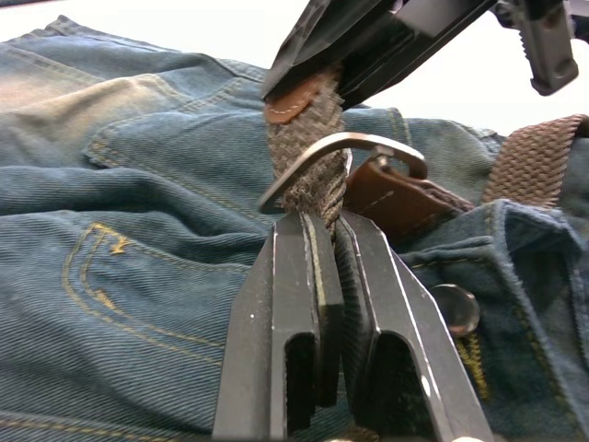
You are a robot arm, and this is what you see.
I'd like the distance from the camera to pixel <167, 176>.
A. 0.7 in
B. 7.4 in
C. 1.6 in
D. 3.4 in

B.

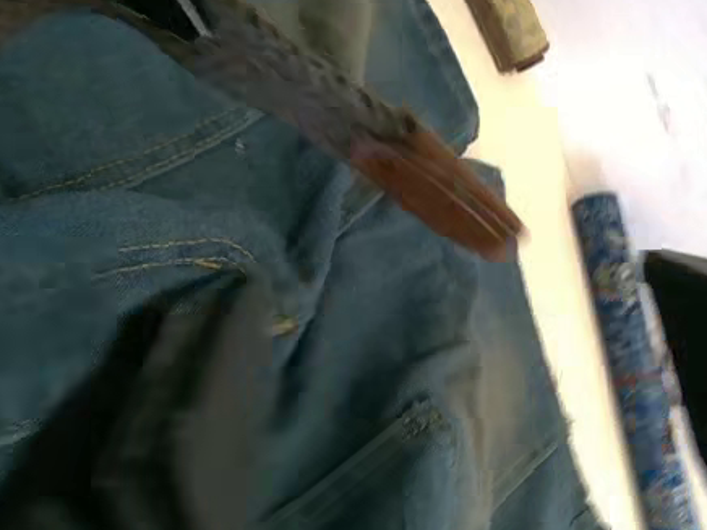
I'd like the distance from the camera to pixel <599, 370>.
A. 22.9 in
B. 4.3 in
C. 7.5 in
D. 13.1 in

A.

